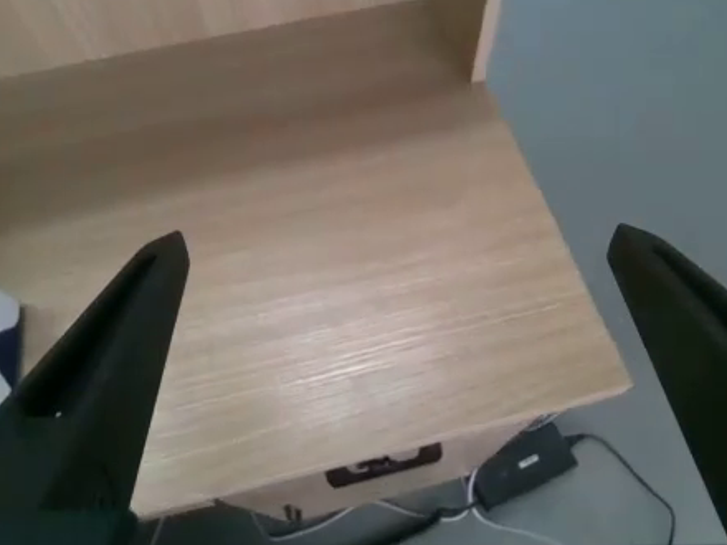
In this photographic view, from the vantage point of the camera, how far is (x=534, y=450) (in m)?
1.09

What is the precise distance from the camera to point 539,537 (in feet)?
3.43

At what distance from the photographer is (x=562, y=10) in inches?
66.98

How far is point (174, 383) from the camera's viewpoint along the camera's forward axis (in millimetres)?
399

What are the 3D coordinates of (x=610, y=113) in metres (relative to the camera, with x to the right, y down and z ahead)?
(0.695, -0.450, 1.529)

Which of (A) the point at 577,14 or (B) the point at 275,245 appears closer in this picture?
(B) the point at 275,245

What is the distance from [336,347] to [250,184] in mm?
168

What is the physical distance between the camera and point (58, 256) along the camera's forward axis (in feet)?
1.45

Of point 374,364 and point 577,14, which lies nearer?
point 374,364

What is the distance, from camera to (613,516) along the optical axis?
3.495 feet

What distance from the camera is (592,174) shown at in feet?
4.71

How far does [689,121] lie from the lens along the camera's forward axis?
152.4 centimetres

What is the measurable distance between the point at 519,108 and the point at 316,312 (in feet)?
4.25

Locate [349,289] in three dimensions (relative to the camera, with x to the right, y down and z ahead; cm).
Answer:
(-1.2, 1.4, 43.4)

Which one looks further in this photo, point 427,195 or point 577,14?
point 577,14

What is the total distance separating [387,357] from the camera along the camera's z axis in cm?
41.4

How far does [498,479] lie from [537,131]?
92.8cm

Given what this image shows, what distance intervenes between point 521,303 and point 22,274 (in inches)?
15.97

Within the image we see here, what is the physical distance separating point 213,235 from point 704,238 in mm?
1337

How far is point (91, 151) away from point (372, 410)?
343 mm

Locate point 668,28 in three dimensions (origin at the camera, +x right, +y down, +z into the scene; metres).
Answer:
(0.941, -0.754, 1.675)
